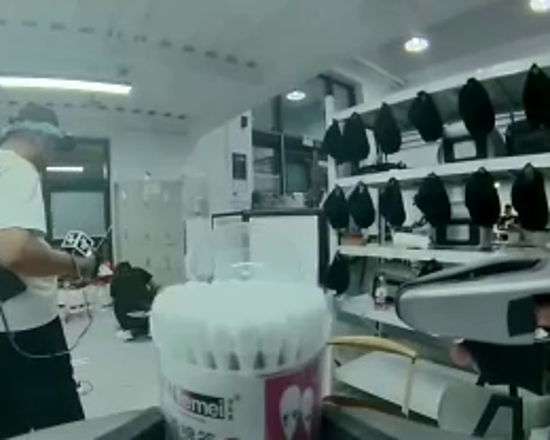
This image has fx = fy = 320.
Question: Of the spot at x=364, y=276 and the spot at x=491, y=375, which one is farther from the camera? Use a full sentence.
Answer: Of the spot at x=491, y=375 and the spot at x=364, y=276, the more distant from the viewpoint is the spot at x=364, y=276.

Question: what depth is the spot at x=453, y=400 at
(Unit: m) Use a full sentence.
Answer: Measured from the camera, the spot at x=453, y=400 is 1.14 meters away.

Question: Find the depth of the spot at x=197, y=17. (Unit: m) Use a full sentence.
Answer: From the viewpoint of this photo, the spot at x=197, y=17 is 2.42 meters away.

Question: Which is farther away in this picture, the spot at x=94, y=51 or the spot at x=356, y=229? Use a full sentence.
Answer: Checking the spot at x=94, y=51 against the spot at x=356, y=229, the farther from the camera turns out to be the spot at x=94, y=51.

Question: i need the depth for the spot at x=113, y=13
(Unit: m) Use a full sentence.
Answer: The camera is separated from the spot at x=113, y=13 by 2.16 meters.

